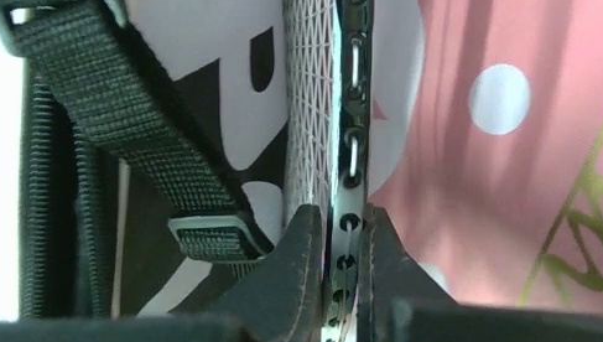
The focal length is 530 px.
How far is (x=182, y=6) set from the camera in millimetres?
133

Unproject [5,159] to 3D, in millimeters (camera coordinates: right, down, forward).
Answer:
(-365, -15, 684)

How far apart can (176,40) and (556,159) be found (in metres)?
0.09

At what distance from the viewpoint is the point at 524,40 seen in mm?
119

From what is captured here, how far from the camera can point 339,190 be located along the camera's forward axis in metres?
0.12

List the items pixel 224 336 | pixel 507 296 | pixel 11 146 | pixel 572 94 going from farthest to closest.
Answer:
pixel 11 146
pixel 507 296
pixel 572 94
pixel 224 336

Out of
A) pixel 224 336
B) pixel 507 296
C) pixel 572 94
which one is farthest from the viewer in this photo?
pixel 507 296

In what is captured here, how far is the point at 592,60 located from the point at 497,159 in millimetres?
34

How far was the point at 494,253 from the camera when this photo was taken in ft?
0.43

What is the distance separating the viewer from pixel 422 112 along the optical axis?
0.15m

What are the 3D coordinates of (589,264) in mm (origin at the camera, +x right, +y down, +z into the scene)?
(62, 20, 109)

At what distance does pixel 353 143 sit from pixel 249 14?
0.217ft

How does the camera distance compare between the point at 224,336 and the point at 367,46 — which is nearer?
the point at 224,336

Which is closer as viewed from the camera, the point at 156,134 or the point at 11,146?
the point at 156,134

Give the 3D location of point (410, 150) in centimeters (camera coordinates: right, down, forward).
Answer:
(3.3, -0.6, 15.8)

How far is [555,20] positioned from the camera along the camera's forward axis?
0.11 m

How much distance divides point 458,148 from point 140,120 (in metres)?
0.08

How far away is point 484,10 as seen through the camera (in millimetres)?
129

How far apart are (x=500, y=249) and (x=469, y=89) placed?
42 millimetres

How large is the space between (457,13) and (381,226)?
0.205 feet

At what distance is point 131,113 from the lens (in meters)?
0.11

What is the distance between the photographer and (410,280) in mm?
89

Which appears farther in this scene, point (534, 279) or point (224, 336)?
point (534, 279)
